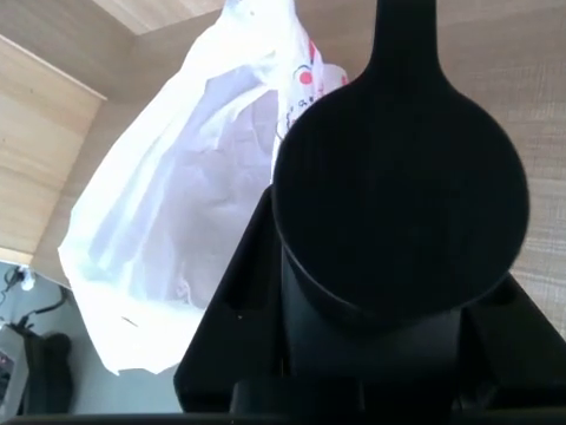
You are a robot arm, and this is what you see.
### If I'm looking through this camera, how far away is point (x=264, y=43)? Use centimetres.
35.9 centimeters

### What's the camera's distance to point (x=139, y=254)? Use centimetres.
42.9 centimeters

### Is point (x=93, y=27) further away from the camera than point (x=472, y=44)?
Yes

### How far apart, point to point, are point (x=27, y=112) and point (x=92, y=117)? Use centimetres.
10.0 centimeters

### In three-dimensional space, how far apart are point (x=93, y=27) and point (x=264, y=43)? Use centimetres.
50.5 centimeters

